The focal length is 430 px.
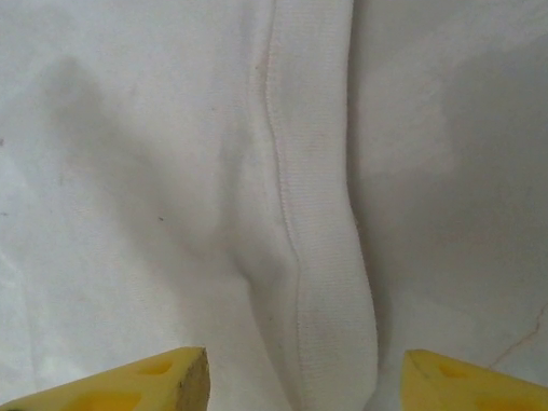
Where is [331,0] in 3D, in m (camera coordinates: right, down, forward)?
(0.015, -0.053, 0.109)

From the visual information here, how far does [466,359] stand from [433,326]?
0.013 m

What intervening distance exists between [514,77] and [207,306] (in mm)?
109

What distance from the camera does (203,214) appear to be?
143mm

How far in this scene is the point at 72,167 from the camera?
16.2 cm

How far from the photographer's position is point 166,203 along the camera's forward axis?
14.9 centimetres

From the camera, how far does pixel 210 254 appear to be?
0.472 ft

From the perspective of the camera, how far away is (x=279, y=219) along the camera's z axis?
13.0cm

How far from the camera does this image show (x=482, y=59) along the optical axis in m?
0.097

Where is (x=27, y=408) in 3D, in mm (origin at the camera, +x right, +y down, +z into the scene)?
(-38, 32, 67)

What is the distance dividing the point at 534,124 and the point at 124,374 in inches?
4.00

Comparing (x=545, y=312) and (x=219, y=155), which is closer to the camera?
(x=545, y=312)

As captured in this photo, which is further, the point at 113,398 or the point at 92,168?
the point at 92,168

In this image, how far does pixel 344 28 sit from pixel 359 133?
27mm

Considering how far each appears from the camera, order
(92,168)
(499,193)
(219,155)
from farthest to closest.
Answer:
(92,168) → (219,155) → (499,193)

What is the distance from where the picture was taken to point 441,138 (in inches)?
4.10

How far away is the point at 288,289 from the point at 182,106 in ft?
0.219

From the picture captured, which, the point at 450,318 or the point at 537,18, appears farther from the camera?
the point at 450,318

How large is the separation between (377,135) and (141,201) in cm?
8.6

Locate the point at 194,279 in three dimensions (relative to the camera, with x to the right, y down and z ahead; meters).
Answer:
(-0.026, 0.025, 0.143)

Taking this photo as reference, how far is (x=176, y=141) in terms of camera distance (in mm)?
142

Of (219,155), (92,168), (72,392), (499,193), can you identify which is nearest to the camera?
(72,392)

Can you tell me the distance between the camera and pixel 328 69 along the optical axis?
0.113 meters
